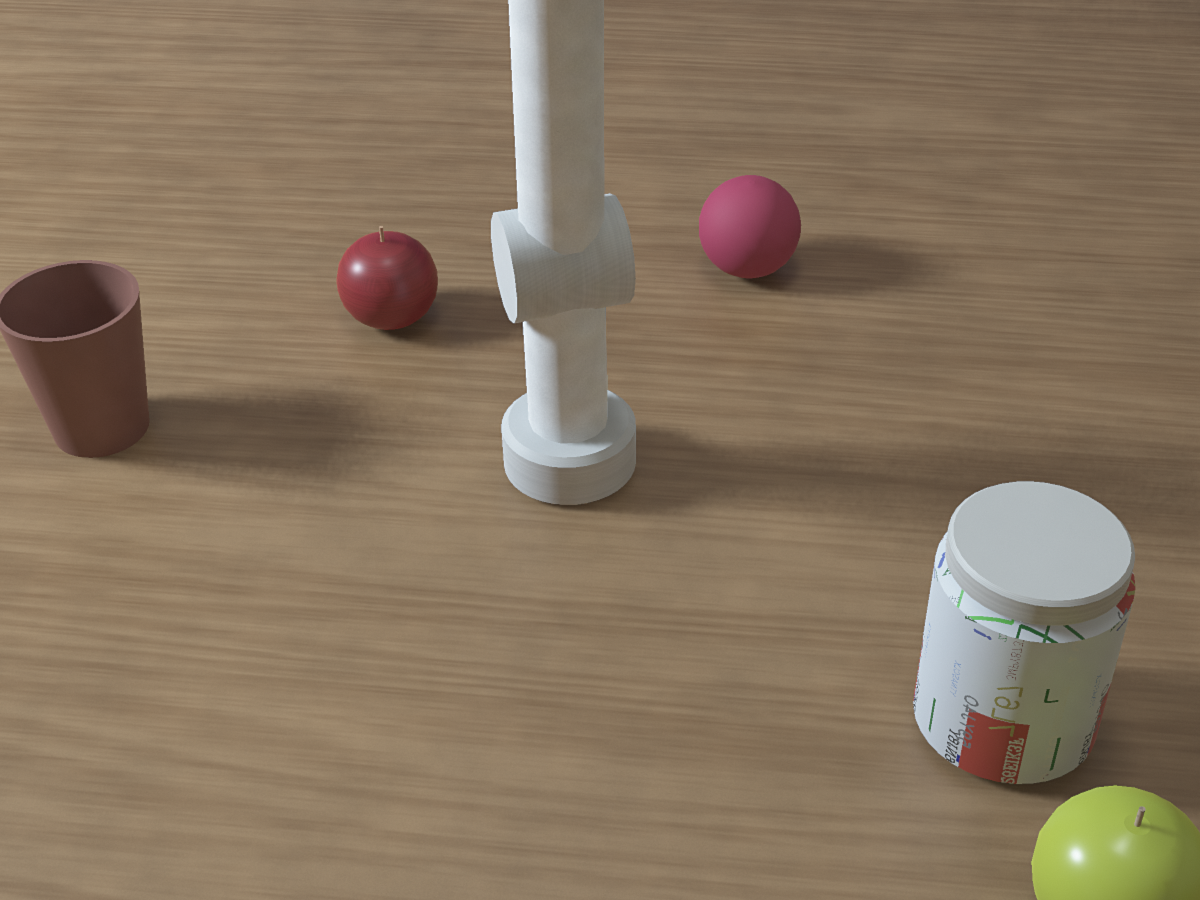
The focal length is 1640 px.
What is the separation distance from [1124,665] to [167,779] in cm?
46.9

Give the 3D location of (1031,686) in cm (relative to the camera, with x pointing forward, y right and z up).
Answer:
(71.3, 18.7, -10.3)

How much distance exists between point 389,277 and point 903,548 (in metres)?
0.355

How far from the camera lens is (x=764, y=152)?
121.1cm

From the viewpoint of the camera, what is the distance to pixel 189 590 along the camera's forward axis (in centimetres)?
87.0

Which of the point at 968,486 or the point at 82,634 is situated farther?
the point at 968,486

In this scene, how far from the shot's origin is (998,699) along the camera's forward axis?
0.723 meters

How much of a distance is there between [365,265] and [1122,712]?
0.511 m

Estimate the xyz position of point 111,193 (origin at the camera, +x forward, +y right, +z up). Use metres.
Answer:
(1.183, -0.352, 0.185)

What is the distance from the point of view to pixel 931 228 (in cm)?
112.8

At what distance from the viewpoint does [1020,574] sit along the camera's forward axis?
2.291 ft

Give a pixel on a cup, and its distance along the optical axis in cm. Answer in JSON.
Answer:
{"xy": [83, 368], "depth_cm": 90.5}

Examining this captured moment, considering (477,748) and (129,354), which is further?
(129,354)

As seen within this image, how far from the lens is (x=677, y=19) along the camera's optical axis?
138.3 cm

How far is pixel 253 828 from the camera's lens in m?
0.751

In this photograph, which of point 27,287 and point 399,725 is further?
point 27,287

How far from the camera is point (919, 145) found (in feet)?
3.985
